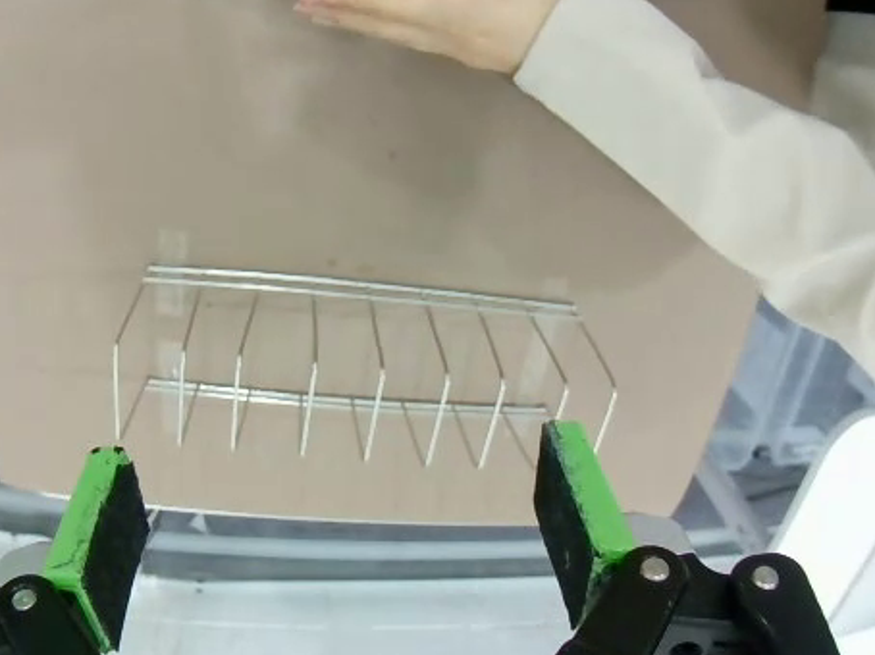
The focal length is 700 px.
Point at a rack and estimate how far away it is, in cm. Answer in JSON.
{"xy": [396, 363], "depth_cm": 49.7}
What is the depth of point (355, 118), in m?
0.427
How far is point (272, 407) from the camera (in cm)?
50.8
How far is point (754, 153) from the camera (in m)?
0.295
